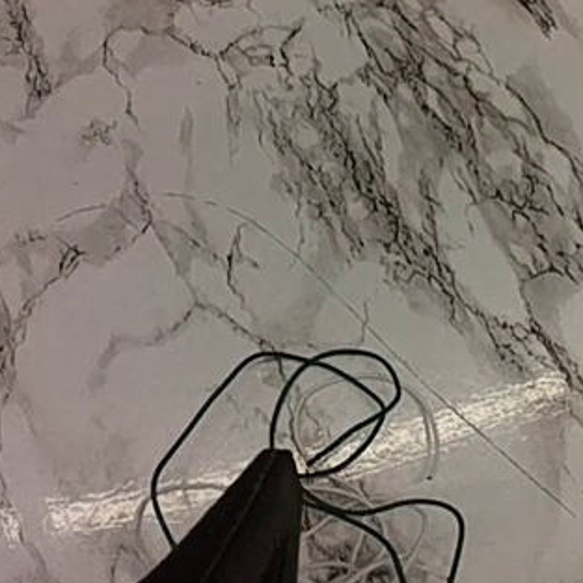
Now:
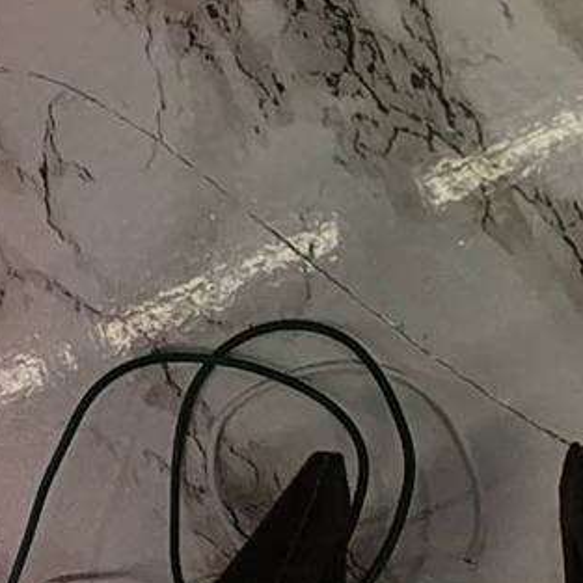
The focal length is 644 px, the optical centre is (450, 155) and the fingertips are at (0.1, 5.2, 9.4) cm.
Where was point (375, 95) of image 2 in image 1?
[406, 255]
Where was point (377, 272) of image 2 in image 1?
[397, 335]
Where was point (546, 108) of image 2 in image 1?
[484, 273]
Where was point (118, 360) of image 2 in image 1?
[253, 357]
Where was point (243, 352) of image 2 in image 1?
[325, 361]
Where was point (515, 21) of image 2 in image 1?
[474, 232]
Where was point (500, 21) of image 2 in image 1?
[467, 231]
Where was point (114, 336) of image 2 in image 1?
[254, 345]
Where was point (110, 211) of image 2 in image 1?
[265, 284]
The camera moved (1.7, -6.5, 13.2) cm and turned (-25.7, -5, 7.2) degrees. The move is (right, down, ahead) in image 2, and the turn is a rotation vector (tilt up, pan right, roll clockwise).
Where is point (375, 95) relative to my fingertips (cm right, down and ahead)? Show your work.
Same point in image 1: (406, 255)
Lens distortion: small
Corrected for the turn = (406, 255) rotated by (25.7, 5, -7.2) degrees = (457, -38)
Shift in y = -38 − 95 = -133 px
Pixels from centre = -38 − 155 = -193 px
Depth = (focal length × move down − pixels from centre × move ahead) / shift = (644 × (-6.5) − (-193) × 13.2) / (-133) = (-4186 − (-2547.6)) / (-133) = -1638.4 / (-133) = 12.3 cm
Right of the camera = (x − centre x) × depth / focal length = (375 − 450) × 12.3 / 644 = -1.4 cm
Down from the camera = (y − centre y) × depth / focal length = (95 − 155) × 12.3 / 644 = -1.1 cm
Offset = (right, down, depth) − fingertips = (-1.4, -1.1, 12.3) − (0.1, 5.2, 9.4) = (-1.5, -6.3, 2.9) cm
Between the fingers? no
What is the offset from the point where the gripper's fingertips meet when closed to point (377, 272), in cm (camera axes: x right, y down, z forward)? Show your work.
Same point in image 1: (397, 335)
Lens distortion: small
Corrected for the turn = (397, 335) rotated by (25.7, 5, -7.2) degrees = (459, 43)
Shift in y = 43 − 272 = -229 px
Pixels from centre = 43 − 155 = -112 px
Depth = (focal length × move down − pixels from centre × move ahead) / shift = (644 × (-6.5) − (-112) × 13.2) / (-229) = (-4186 − (-1478.4)) / (-229) = -2707.6 / (-229) = 11.8 cm
Right of the camera = (x − centre x) × depth / focal length = (377 − 450) × 11.8 / 644 = -1.3 cm
Down from the camera = (y − centre y) × depth / focal length = (272 − 155) × 11.8 / 644 = 2.1 cm
Offset = (right, down, depth) − fingertips = (-1.3, 2.1, 11.8) − (0.1, 5.2, 9.4) = (-1.4, -3.1, 2.4) cm
Between the fingers? no
